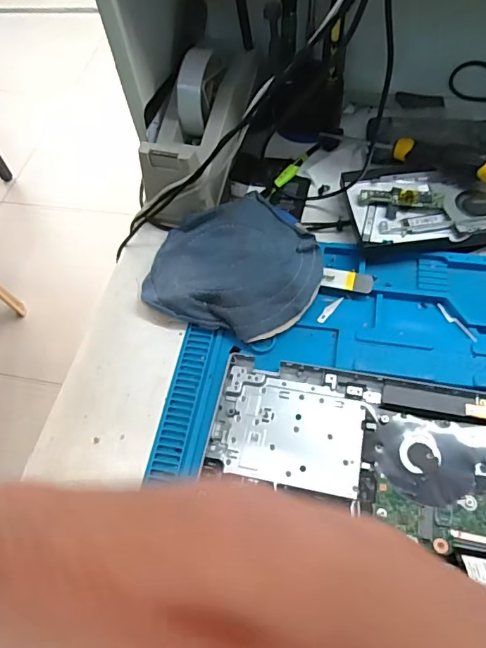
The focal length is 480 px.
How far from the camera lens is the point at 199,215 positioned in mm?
478

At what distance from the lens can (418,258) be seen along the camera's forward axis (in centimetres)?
45.7

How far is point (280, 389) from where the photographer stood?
0.399 meters

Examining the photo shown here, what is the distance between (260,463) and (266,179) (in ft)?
1.049

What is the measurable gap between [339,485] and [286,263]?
0.661 feet

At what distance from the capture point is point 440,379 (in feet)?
1.272

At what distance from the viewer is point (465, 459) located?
0.358 metres

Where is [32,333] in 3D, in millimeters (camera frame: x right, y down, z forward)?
(-598, 27, 1363)

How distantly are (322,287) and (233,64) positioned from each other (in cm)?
26.0

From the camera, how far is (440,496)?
34.4 centimetres

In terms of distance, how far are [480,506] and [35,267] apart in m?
1.452

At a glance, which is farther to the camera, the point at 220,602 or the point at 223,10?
the point at 223,10

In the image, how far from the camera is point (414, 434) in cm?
37.0

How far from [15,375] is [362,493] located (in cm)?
116.8

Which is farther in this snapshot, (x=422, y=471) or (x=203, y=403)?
(x=203, y=403)

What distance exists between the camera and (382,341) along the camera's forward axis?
41.4 centimetres

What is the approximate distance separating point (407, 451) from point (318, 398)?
0.078m

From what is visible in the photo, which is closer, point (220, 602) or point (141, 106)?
point (220, 602)

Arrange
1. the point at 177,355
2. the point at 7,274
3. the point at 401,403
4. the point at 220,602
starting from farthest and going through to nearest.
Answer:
the point at 7,274, the point at 177,355, the point at 401,403, the point at 220,602

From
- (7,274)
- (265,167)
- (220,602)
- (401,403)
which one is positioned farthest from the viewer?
(7,274)

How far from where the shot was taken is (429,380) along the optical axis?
1.275 ft

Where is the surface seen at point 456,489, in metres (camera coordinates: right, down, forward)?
(0.154, 0.119, 0.346)

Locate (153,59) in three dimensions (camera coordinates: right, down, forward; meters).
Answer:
(-0.089, -0.262, 0.475)
